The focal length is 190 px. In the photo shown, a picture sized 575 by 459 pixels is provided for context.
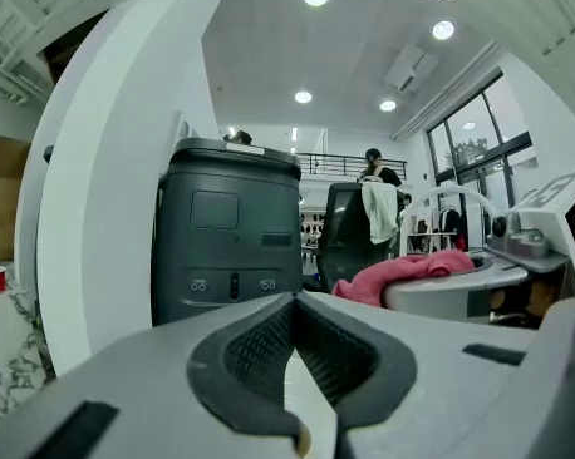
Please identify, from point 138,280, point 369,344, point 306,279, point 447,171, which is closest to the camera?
point 369,344

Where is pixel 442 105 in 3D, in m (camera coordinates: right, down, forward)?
(4.786, -3.606, 4.027)

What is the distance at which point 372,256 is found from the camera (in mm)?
1061

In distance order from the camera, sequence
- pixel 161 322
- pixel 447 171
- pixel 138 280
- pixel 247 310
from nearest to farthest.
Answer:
pixel 247 310 < pixel 138 280 < pixel 161 322 < pixel 447 171

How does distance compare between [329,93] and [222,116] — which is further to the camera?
[222,116]

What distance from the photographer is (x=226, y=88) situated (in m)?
4.729

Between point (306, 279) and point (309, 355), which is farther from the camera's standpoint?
point (306, 279)

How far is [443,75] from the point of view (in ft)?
10.394

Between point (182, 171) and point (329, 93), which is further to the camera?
point (329, 93)

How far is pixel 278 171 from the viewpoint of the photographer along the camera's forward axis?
705 millimetres

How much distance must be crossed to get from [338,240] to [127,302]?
3.018 ft

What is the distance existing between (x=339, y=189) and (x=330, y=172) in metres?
5.918

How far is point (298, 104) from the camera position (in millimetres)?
5333

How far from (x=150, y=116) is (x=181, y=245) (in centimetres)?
40.8

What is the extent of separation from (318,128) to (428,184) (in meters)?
4.973

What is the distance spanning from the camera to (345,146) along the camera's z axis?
6.378 m

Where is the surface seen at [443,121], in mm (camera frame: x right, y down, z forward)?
(5587, -3655, 4852)

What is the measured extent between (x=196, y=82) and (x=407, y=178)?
7751mm

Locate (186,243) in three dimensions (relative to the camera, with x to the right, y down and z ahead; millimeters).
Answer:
(-330, 54, 584)

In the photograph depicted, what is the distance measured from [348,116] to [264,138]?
3.119 metres

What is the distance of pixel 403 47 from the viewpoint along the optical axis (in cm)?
289.8

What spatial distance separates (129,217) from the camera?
0.405 metres

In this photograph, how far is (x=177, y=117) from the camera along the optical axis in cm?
160.5
